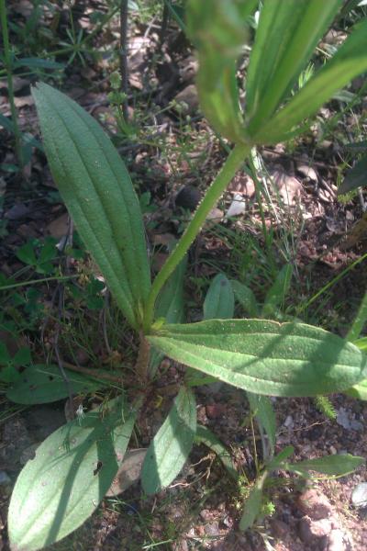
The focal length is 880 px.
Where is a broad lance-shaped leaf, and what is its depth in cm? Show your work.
Position in the image: (96, 196)
Endpoints: (43, 84), (139, 324)
Span in the image = sqrt((139 - 43)^2 + (324 - 84)^2) = 258 px
Actual span ≈ 9.9 cm
Depth = focal length * actual span / span in the image = 880 * 9.9 / 258 = 33.8 cm
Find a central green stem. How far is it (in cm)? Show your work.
Position in the image: (195, 226)
Endpoints: (144, 329), (243, 145)
Span in the image = sqrt((243 - 144)^2 + (329 - 145)^2) = 209 px
Actual span ≈ 6.9 cm
Depth = focal length * actual span / span in the image = 880 * 6.9 / 209 = 29.1 cm
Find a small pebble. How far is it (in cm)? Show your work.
Position in the image: (315, 504)
Endpoints: (300, 495), (329, 514)
Span in the image = sqrt((329 - 300)^2 + (514 - 495)^2) = 35 px
Actual span ≈ 1.4 cm
Depth = focal length * actual span / span in the image = 880 * 1.4 / 35 = 35.2 cm
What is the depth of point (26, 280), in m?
0.386
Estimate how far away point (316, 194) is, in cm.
44.6
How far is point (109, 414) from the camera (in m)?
0.351
